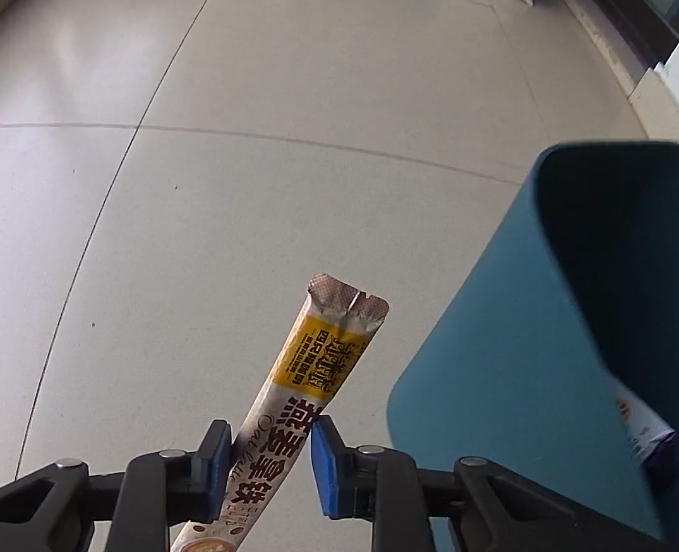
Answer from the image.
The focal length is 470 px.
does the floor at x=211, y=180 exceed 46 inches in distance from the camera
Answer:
No
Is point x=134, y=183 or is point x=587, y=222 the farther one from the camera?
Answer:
Point x=134, y=183
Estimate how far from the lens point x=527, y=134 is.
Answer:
Around 27 inches
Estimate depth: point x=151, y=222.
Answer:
Around 20 inches
